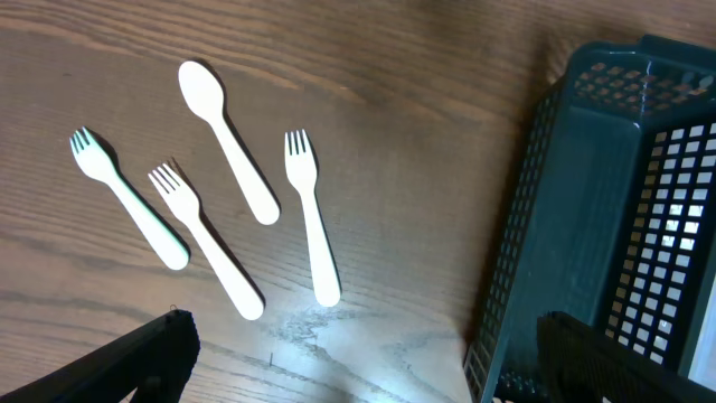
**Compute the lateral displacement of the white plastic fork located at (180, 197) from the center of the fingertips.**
16.4 cm left.

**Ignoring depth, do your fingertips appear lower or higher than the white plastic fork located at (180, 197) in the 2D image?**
Lower.

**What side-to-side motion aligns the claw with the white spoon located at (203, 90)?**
14.1 cm left.

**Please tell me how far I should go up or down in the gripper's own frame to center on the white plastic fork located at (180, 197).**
6.9 cm down.

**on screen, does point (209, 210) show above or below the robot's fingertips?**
Above.

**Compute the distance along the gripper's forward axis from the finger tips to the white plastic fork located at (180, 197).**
22.6 cm.

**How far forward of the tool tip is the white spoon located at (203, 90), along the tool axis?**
26.3 cm.

